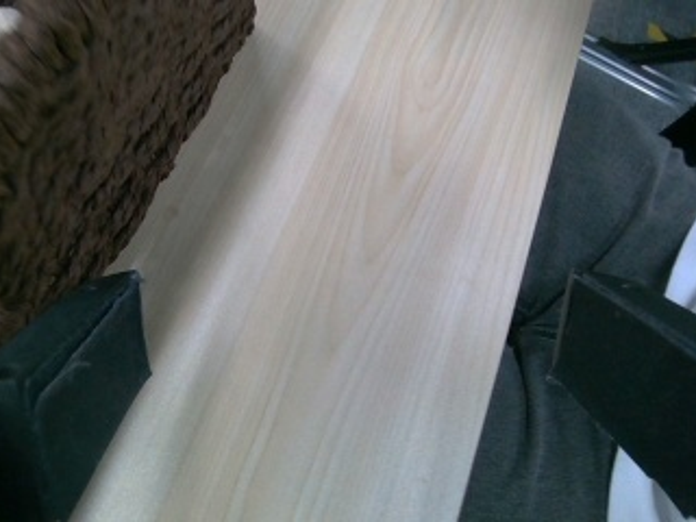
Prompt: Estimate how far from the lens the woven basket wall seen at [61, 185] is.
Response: 9.1 cm

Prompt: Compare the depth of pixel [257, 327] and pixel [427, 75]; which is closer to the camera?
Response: pixel [257, 327]

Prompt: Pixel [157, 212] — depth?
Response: 17.6 cm

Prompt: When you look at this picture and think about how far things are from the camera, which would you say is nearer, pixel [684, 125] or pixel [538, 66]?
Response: pixel [538, 66]

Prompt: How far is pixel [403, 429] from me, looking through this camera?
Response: 18.7 cm

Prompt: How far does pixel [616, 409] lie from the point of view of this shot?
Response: 8.4 cm

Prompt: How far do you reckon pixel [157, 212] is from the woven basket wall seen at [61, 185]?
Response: 8.6 cm

